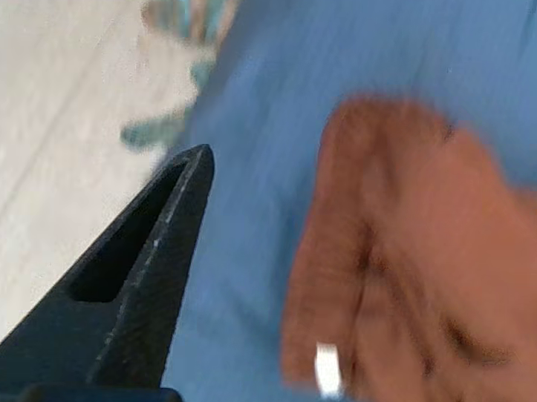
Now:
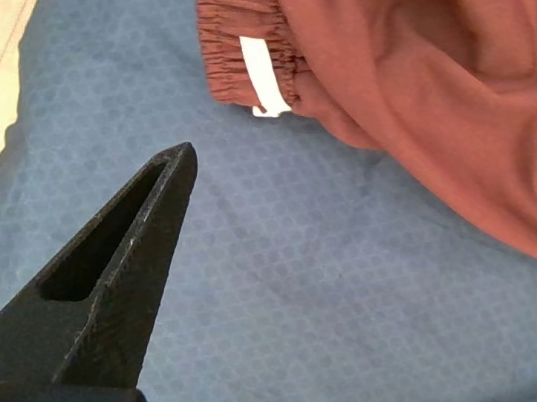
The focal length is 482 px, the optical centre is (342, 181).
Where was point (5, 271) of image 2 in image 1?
out of view
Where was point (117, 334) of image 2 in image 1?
on the gripper
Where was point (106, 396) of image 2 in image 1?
on the gripper
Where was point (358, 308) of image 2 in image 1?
out of view
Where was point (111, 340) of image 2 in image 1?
on the gripper
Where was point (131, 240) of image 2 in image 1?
on the gripper
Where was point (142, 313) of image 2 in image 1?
on the gripper
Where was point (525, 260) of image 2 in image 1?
out of view
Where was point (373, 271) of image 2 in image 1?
out of view
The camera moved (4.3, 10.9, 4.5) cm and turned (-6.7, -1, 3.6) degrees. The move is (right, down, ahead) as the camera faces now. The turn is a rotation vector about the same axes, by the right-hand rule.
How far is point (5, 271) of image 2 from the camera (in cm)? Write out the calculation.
Same point in image 1: out of view, so can't triangulate
Estimated depth ~ 22.3 cm
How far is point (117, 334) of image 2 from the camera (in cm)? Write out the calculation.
Same point in image 1: it moves with the camera, so can't triangulate
Estimated depth ~ 8.4 cm
